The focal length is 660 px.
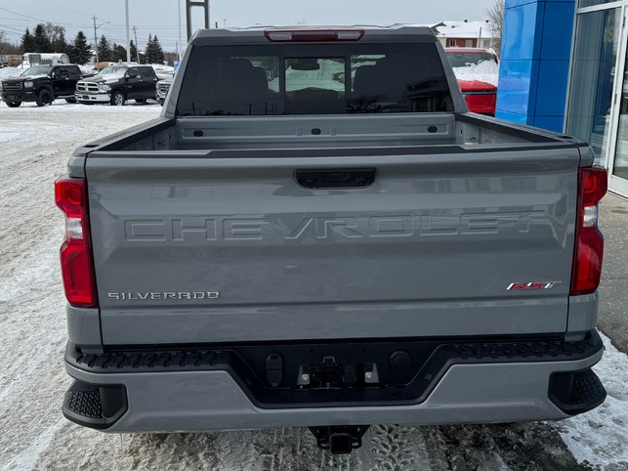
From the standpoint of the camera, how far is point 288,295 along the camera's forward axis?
8.26ft

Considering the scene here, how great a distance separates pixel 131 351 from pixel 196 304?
0.33 m

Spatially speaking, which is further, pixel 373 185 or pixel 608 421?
pixel 608 421

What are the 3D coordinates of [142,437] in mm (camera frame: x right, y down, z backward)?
(-911, 1068, -3567)

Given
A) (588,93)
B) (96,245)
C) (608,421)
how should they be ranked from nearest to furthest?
(96,245)
(608,421)
(588,93)

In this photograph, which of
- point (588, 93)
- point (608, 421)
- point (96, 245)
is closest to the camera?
point (96, 245)

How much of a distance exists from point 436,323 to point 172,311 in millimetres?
1016

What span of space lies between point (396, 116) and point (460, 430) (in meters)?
1.97

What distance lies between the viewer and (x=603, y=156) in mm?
10100

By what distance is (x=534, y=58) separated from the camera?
36.9 feet

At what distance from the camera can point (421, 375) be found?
8.63ft

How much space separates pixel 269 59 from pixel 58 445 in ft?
8.49

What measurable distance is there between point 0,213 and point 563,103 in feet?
29.8

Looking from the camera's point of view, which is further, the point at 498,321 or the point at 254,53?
the point at 254,53

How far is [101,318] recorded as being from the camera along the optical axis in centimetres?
252

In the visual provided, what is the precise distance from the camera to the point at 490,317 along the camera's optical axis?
259cm

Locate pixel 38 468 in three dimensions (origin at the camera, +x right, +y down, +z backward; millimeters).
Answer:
(-1319, 1114, -3235)

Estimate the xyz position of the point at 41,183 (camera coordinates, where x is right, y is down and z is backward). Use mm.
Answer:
(-4310, -831, -10530)

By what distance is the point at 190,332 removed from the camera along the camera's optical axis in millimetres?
2558

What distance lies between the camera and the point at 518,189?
2.44 meters

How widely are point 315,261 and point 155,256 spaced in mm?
590

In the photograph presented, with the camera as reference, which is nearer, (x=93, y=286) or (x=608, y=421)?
(x=93, y=286)

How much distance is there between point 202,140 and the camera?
14.1 feet
